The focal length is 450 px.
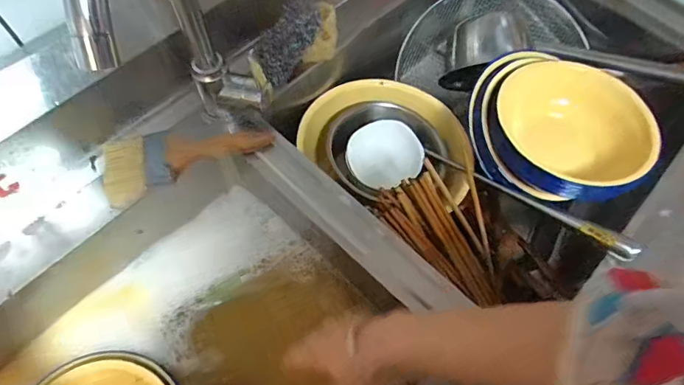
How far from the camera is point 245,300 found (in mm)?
580

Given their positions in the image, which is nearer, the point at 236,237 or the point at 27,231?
the point at 27,231

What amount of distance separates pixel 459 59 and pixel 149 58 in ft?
1.485

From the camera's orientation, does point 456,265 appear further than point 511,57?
No

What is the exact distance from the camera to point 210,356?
1.790 ft

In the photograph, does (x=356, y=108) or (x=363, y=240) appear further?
(x=356, y=108)

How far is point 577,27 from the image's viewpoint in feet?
2.353

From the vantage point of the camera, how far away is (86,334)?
52.2cm

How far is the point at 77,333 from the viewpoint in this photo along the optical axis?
519 millimetres

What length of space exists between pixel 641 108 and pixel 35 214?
725mm

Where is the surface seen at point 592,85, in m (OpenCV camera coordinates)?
(0.336, -0.143, 0.600)

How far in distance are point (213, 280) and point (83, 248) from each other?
0.512ft

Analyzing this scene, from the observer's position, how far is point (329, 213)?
0.500 m

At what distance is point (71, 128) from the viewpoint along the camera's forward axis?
0.480 meters

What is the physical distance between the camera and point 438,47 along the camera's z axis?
813mm

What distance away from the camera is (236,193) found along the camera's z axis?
62.8 cm

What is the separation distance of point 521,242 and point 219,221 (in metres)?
0.427

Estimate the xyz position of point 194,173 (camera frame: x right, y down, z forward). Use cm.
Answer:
(-18.5, -2.4, 56.3)

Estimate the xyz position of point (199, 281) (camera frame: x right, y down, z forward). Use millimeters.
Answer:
(-183, 114, 577)

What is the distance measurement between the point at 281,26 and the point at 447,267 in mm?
361

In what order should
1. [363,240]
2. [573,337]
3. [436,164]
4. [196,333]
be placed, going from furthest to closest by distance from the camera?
[436,164], [196,333], [363,240], [573,337]

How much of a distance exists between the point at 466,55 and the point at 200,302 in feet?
1.734

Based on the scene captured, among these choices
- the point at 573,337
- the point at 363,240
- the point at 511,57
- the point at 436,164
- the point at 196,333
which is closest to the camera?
the point at 573,337
